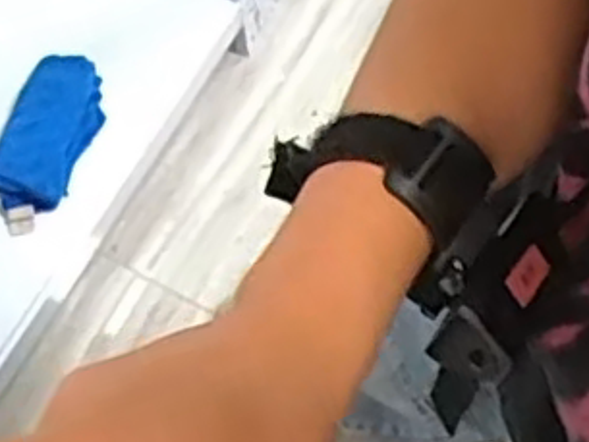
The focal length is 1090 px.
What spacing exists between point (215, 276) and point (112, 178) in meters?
0.184

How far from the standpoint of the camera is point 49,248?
1378 mm

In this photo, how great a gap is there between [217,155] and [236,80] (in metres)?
0.135

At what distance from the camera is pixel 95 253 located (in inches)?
55.97

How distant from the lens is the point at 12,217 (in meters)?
1.320

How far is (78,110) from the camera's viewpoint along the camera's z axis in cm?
135.9

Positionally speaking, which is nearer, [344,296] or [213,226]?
[344,296]

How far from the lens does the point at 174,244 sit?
1462 mm

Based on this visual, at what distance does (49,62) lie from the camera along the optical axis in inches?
53.95

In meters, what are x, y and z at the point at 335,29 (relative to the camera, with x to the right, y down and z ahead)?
(0.059, -0.278, 1.579)

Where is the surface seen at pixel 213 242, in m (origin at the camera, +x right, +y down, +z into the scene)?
(-0.108, 0.028, 1.460)

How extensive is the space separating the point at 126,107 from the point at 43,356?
32.9 centimetres

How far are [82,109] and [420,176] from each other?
3.455 feet

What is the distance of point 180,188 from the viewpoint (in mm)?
1473

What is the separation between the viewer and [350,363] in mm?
336

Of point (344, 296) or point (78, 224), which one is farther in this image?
point (78, 224)

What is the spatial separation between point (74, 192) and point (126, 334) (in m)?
0.197

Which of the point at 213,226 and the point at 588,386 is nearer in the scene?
the point at 588,386

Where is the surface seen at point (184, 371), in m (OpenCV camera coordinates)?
(-0.032, 0.044, 0.322)

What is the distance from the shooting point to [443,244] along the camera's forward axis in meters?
0.375

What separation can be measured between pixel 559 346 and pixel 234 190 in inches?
43.79
